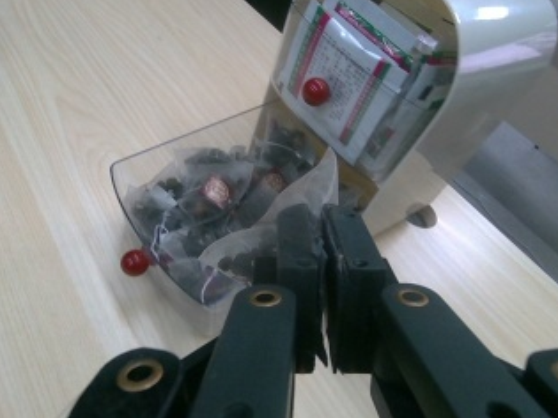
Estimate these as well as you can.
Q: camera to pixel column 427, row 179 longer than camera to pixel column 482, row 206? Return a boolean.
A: false
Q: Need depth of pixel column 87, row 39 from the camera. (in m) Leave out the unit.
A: 0.442
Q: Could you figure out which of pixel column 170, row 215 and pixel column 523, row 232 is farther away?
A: pixel column 523, row 232
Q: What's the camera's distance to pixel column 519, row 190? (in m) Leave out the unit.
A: 1.816
